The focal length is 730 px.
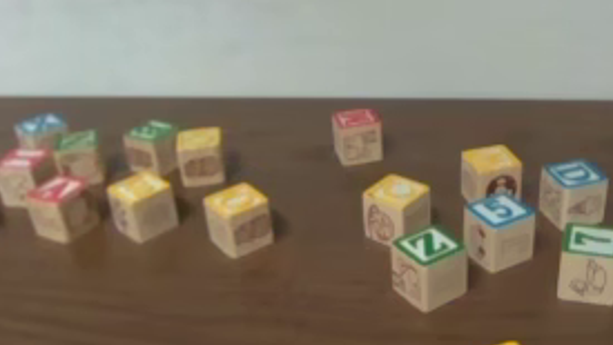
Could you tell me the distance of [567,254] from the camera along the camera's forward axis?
14.19 inches

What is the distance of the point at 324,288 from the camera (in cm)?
40.3

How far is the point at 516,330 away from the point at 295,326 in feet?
0.372

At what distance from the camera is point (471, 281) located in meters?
0.393

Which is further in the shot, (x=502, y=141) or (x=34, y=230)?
(x=502, y=141)

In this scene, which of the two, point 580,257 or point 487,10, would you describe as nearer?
point 580,257

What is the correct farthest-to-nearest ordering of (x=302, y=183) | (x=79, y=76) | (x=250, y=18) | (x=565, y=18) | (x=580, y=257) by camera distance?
(x=79, y=76), (x=250, y=18), (x=565, y=18), (x=302, y=183), (x=580, y=257)

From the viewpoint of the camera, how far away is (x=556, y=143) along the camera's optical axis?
1.738 ft

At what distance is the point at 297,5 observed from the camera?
0.611m

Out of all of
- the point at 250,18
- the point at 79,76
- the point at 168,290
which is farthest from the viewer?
the point at 79,76

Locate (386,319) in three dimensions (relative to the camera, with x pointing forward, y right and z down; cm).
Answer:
(37.4, 4.3, 7.7)

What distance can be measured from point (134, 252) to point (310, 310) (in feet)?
0.424

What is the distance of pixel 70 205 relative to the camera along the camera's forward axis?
46.5 cm

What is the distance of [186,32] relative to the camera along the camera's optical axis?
2.112ft

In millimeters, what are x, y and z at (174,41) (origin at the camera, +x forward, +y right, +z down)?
(650, -112, -114)

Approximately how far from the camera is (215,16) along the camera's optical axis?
63.1cm

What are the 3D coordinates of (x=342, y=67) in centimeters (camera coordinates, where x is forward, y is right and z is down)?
(62.7, 3.2, -9.0)

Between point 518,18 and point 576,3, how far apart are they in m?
0.046

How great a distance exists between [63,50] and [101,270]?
0.306 metres

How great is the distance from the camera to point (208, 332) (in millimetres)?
381

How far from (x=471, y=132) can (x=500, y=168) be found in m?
0.118

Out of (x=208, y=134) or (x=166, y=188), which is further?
(x=208, y=134)

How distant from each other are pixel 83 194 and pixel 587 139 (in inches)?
14.18
